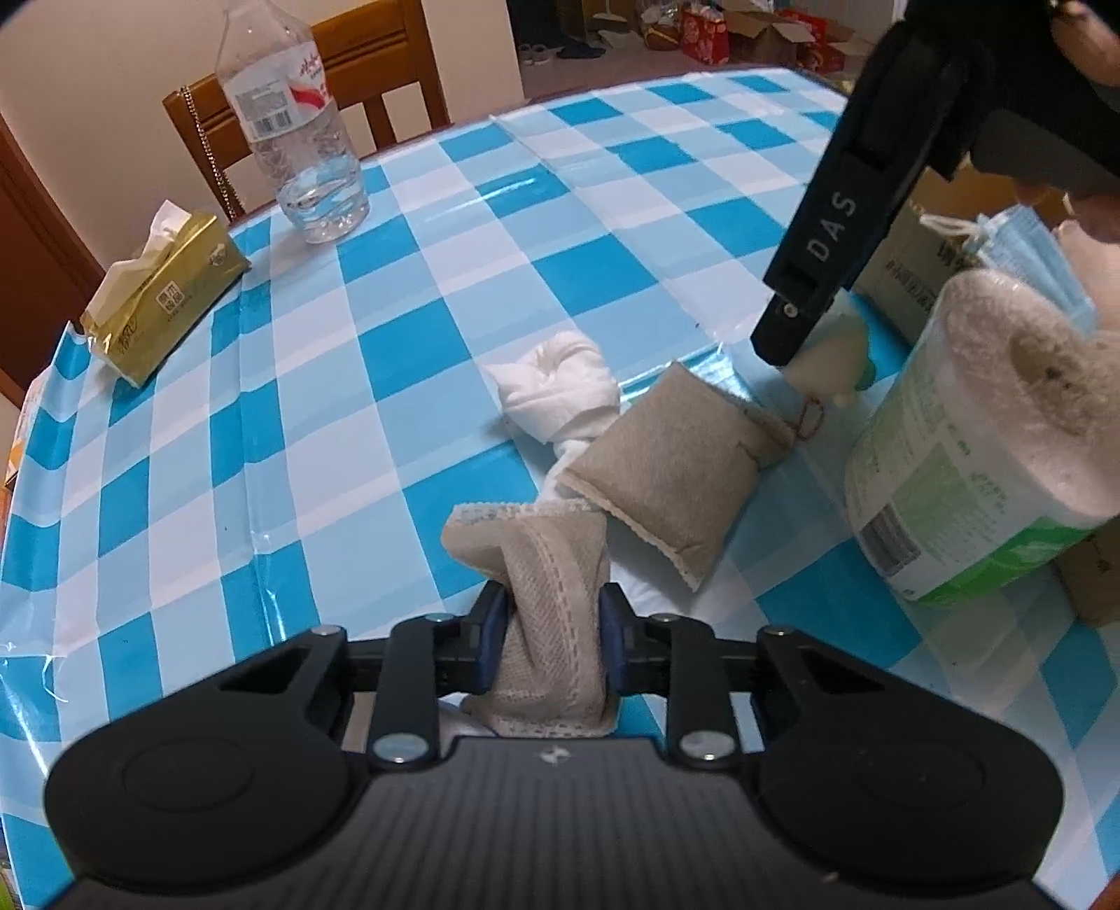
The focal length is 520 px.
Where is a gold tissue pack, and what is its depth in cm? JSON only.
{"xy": [164, 295], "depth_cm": 27.7}
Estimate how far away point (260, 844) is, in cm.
3.6
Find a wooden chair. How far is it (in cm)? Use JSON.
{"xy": [365, 63], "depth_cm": 50.9}
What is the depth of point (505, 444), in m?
0.23
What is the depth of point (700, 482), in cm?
18.7
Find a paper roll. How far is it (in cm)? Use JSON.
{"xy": [981, 448], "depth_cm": 10.8}
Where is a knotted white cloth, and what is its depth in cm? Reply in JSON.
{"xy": [556, 389], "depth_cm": 20.2}
